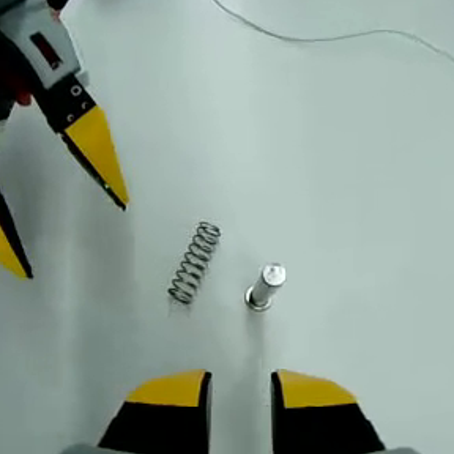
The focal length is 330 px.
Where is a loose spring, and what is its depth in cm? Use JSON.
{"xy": [194, 262], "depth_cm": 20.5}
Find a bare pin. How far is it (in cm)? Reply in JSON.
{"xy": [265, 289], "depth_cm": 16.5}
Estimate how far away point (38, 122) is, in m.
0.249
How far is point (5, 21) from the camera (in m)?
0.113
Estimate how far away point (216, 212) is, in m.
0.228
